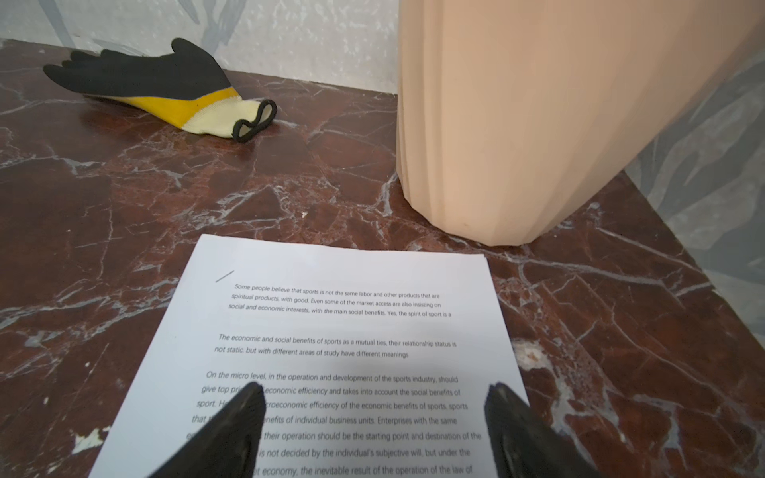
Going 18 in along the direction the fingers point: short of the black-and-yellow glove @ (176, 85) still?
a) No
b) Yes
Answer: a) No
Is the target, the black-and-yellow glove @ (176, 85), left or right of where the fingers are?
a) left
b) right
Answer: a) left
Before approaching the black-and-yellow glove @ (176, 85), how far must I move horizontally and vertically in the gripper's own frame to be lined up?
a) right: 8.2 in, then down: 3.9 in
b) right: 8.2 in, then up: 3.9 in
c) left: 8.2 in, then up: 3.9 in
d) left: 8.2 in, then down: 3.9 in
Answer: c) left: 8.2 in, then up: 3.9 in
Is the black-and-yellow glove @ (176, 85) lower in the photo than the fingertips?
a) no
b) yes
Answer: a) no
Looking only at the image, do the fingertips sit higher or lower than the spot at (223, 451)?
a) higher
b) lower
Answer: a) higher
